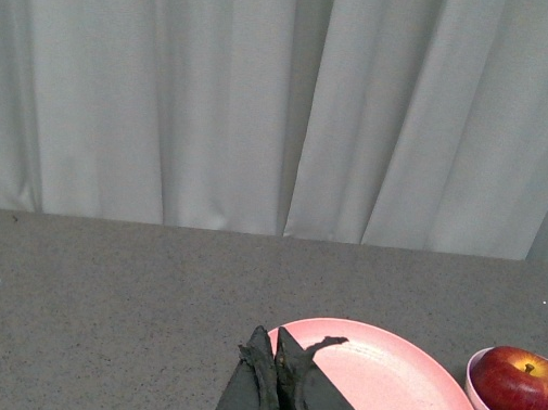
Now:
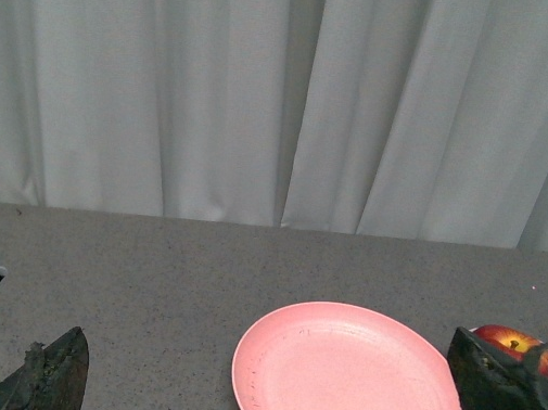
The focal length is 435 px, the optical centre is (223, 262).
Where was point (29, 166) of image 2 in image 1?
[26, 172]
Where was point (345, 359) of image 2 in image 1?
[351, 379]
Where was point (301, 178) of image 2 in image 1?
[305, 187]
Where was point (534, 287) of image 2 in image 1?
[545, 302]
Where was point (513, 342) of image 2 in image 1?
[528, 365]
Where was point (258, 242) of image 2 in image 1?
[260, 252]
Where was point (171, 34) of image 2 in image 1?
[173, 38]
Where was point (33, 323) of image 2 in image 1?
[26, 338]
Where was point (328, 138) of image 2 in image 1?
[333, 146]
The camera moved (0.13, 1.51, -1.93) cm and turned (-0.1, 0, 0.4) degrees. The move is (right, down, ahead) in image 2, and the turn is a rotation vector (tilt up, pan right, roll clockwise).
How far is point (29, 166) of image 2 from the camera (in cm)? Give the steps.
In image 1: (26, 172)
Lens distortion: small
With the camera's turn undone = (26, 172) rotated by (0.1, 0, -0.4) degrees = (25, 173)
Disparity in y = 173 - 166 = 7 px, too small to triangulate
Depth by eye ≈ 74.8 cm
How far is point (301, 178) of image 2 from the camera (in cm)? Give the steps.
In image 1: (305, 187)
Lens distortion: small
With the camera's turn undone = (305, 187) rotated by (0.1, 0, -0.4) degrees = (304, 186)
Disparity in y = 186 - 178 = 8 px, too small to triangulate
Depth by eye ≈ 67.3 cm
